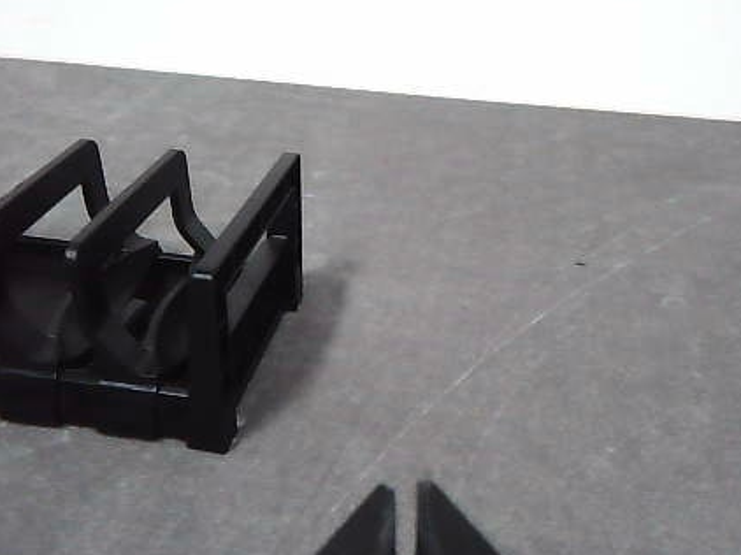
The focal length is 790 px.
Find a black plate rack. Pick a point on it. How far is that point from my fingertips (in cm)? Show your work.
Where the fingertips would meet: at (408, 510), depth ≈ 12.3 cm
Black plate rack: at (113, 332), depth ≈ 29.9 cm
Ahead = object depth - fingertip depth = 29.9 - 12.3 = 17.6 cm
Right of the fingertips ≈ -11.0 cm
Down from the fingertips ≈ -2.5 cm
Total distance = √(ahead² + right² + down²) = √(17.6² + (-11.0)² + (-2.5)²) = 20.9 cm
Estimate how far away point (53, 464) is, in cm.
29.4
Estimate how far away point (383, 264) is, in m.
0.438
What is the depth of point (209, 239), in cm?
37.7
